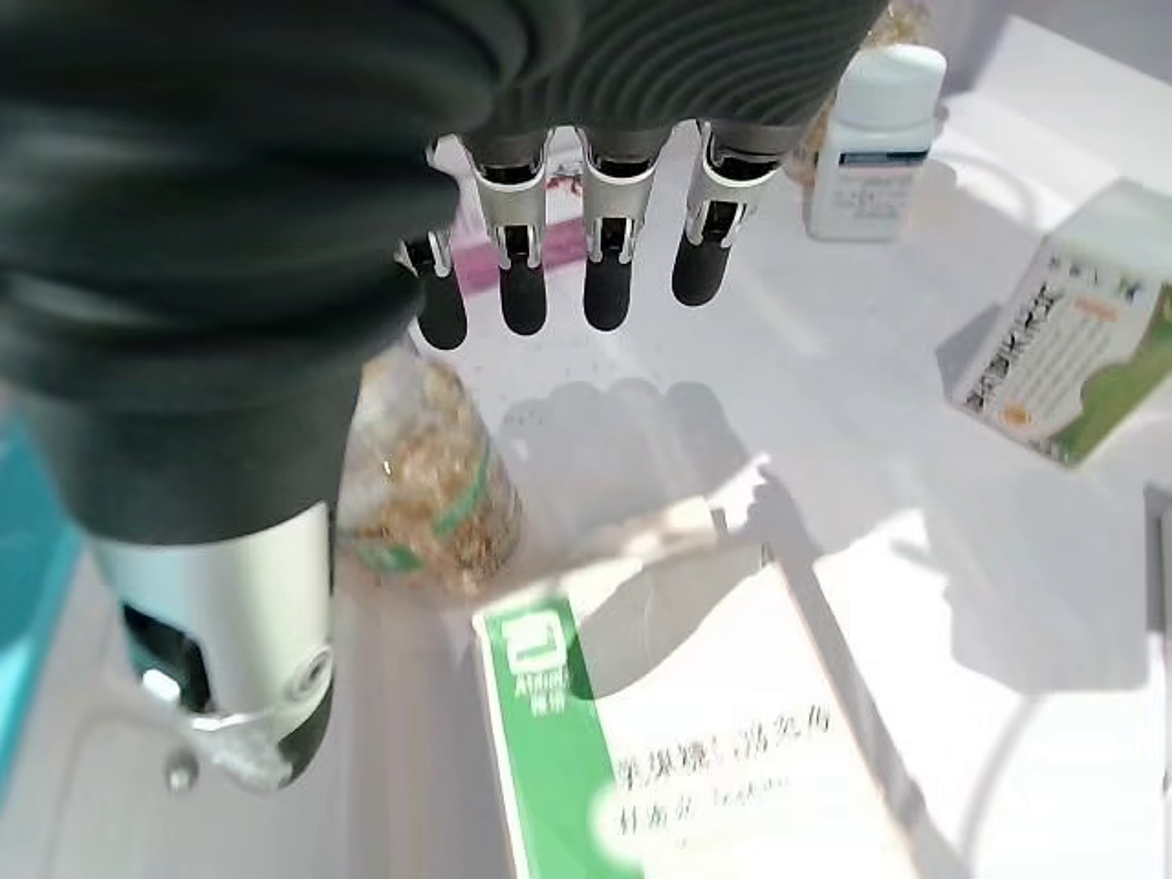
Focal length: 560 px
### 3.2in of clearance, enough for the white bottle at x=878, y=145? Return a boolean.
true

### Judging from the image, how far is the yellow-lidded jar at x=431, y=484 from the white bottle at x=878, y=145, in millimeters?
227mm

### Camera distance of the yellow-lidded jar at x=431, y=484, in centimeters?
15.6cm

